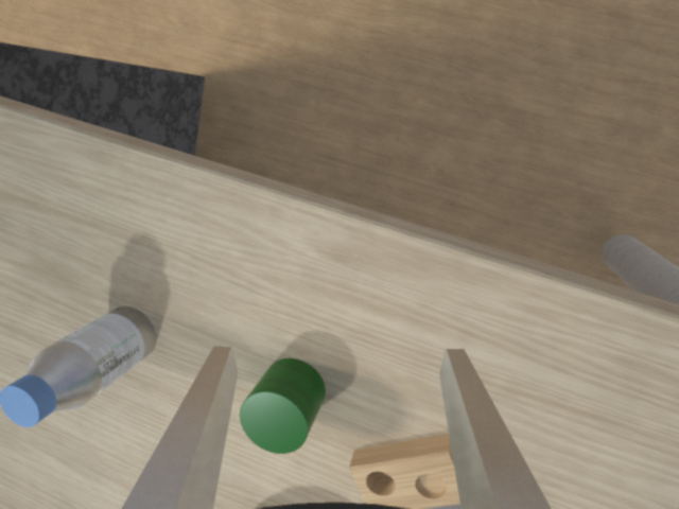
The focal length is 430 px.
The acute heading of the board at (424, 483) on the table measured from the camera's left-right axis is 23°.
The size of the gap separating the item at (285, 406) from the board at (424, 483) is 4cm.
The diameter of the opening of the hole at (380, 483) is 2cm.
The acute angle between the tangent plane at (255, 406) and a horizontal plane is 0°.
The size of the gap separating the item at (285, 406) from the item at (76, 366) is 10cm.
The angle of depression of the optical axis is 68°.
